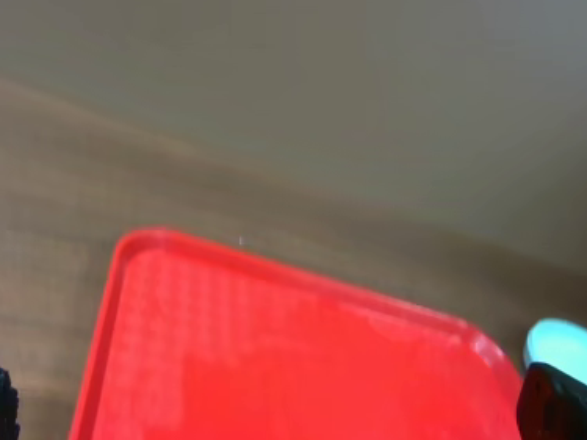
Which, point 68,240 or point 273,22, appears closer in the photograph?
point 68,240

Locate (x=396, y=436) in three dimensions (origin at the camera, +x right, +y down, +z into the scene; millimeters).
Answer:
(78, 164, 392)

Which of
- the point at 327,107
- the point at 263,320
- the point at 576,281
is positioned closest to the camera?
the point at 263,320

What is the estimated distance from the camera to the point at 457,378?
19.24 inches

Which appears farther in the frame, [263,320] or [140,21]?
[140,21]

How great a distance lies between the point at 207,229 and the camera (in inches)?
19.31

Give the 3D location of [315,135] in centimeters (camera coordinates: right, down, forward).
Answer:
(2.7, -10.8, 65.1)

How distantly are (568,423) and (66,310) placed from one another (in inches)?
12.76

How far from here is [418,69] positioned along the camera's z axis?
0.623 meters

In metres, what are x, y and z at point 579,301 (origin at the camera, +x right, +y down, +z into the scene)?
(0.441, 0.126, 0.806)

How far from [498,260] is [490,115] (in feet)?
0.742

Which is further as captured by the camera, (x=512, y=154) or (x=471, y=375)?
(x=512, y=154)

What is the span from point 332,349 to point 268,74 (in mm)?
324

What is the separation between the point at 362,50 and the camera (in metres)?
0.594

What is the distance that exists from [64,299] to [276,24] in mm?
369

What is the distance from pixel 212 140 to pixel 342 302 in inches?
10.47

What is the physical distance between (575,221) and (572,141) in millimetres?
167

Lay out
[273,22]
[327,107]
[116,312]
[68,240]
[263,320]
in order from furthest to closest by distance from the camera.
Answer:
[327,107], [273,22], [263,320], [68,240], [116,312]

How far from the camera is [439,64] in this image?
2.054 ft

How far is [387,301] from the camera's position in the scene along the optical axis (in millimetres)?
511

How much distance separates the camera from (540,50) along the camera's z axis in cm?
64.1

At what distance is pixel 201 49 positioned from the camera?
1.818 feet

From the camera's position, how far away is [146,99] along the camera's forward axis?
0.577 meters
